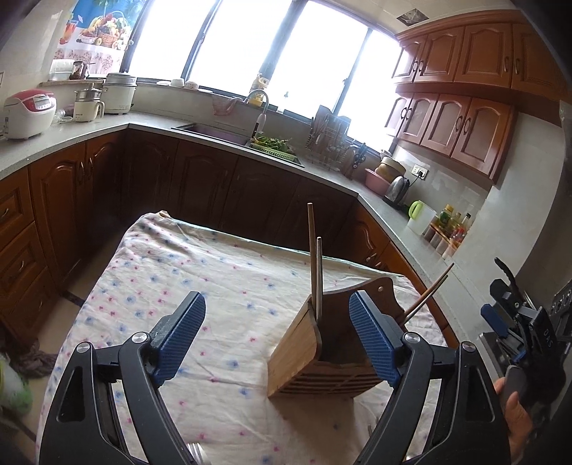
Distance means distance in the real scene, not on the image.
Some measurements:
Input: Give an estimate of the distance between the spot at (420, 128) and the spot at (209, 73). Roughly is fine.
Output: approx. 1.7 metres
Input: Tell me if the spot at (209, 73) is nearer to the camera than 3 metres.
Output: yes
Input: The spot at (350, 185) is how far from the camera? Roughly is fine.
Output: approx. 1.4 metres
Input: how far is the spot at (245, 264) from the spot at (350, 185) in real life
Roughly is fine.
Output: approx. 1.1 metres
Input: please estimate depth for the spot at (217, 82)
Roughly is fine.
Output: approx. 1.5 metres
Input: quick q: the spot at (453, 146) farther from cam than the spot at (245, 264)?
Output: yes
Input: Identify whichever of the spot at (234, 107) and the spot at (420, 128) lies farther from the camera.
Output: the spot at (234, 107)
Input: Roughly how far is the spot at (234, 107) from the spot at (217, 82) in the actual scene? Roughly is fine.
Output: approx. 0.4 metres
